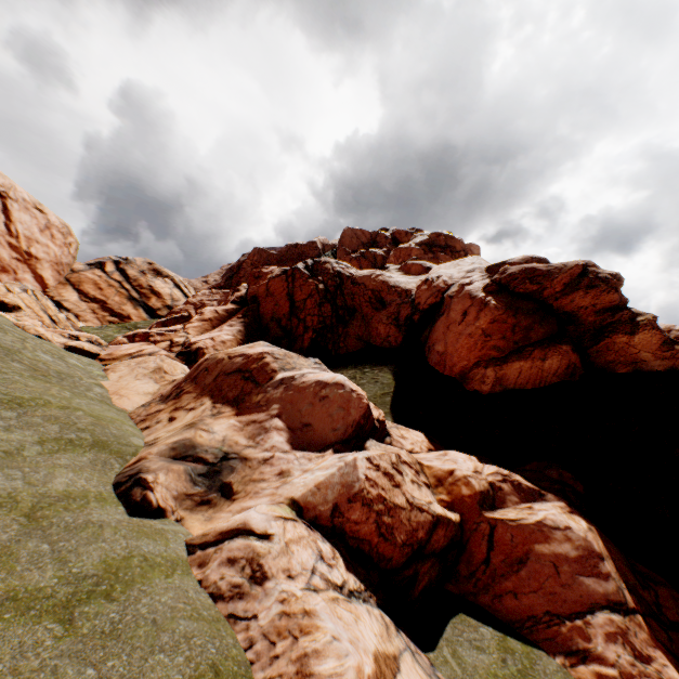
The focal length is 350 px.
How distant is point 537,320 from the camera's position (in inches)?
942

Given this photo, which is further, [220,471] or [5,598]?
[220,471]

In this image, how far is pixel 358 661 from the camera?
6.40 meters

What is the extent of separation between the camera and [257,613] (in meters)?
7.56

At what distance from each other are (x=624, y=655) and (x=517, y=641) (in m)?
2.97

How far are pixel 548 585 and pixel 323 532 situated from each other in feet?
27.6

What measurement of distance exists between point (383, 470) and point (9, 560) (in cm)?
974

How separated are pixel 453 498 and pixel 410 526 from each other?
12.0 feet

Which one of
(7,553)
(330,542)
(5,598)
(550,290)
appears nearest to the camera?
(5,598)

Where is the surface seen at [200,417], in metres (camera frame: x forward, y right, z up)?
(15.06, -6.00, -3.38)

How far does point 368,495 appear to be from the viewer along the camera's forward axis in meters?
11.0

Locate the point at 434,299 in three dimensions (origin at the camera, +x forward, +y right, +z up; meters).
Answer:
(30.79, 8.50, 3.58)

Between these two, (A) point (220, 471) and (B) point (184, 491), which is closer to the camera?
(B) point (184, 491)

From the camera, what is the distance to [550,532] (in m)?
13.2

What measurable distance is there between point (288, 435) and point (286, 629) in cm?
728

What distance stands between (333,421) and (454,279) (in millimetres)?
20930

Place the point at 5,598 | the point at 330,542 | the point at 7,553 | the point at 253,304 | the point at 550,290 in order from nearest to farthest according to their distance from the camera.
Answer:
the point at 5,598
the point at 7,553
the point at 330,542
the point at 550,290
the point at 253,304

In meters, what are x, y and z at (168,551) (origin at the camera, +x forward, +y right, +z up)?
(8.86, -4.35, -5.40)

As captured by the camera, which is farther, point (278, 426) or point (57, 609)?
point (278, 426)

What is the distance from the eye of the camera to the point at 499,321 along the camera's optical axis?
23.8 meters

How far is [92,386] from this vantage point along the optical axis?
1889 cm

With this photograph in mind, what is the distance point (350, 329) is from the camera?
36.9 m

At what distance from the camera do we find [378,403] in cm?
2541
